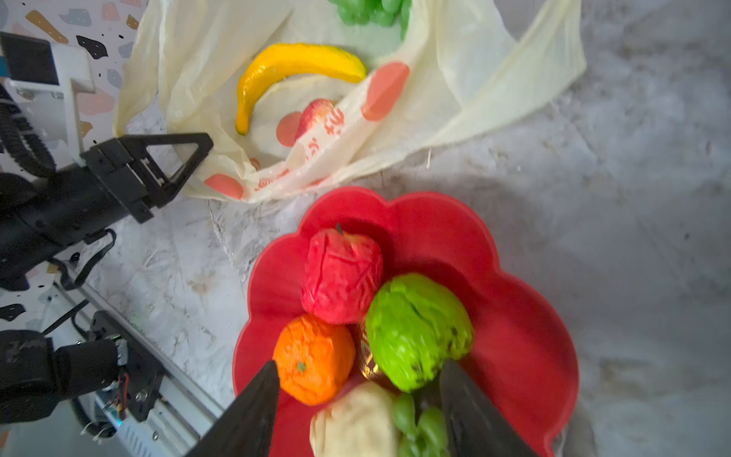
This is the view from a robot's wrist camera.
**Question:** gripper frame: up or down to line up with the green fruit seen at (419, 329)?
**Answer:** down

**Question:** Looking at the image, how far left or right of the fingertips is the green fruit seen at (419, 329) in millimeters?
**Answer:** 34 mm right

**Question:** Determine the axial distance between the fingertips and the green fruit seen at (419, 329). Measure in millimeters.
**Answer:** roughly 49 mm

